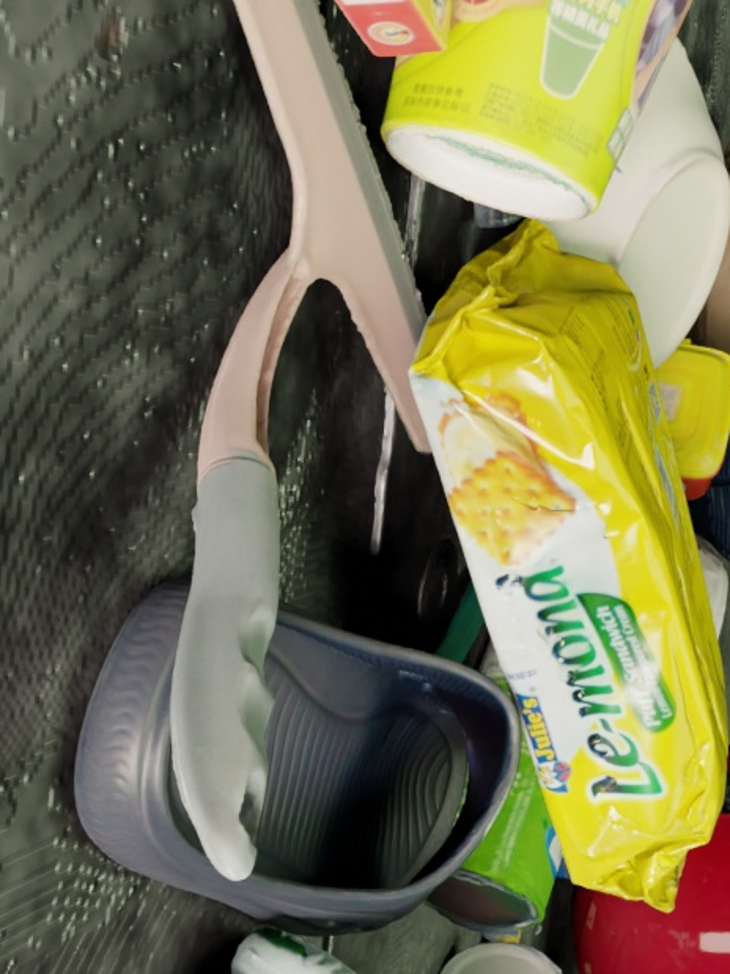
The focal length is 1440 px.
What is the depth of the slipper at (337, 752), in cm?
49.3
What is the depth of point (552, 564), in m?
0.53
